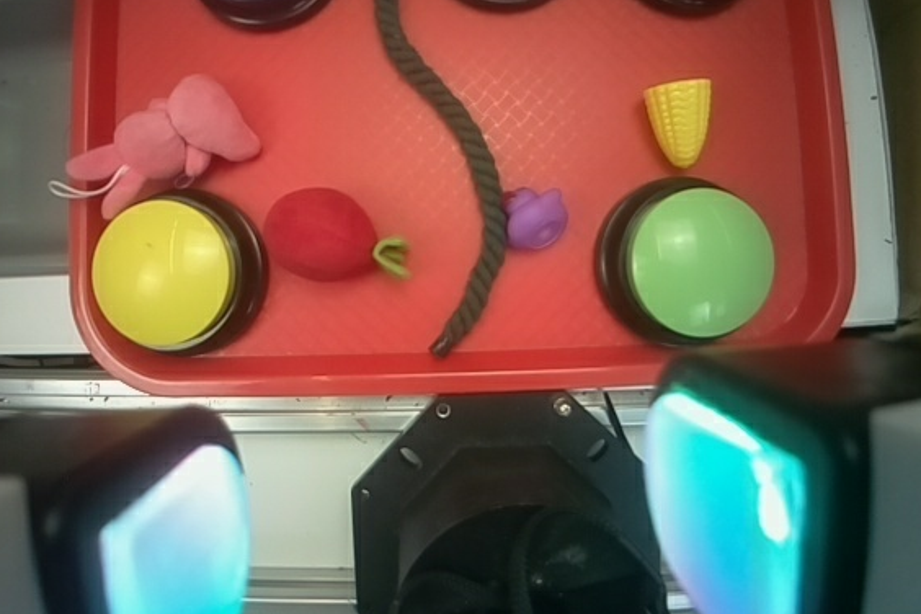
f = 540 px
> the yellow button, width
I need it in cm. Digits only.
6.8
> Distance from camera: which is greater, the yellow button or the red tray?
red tray
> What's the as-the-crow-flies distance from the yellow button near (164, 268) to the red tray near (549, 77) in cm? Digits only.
21.5
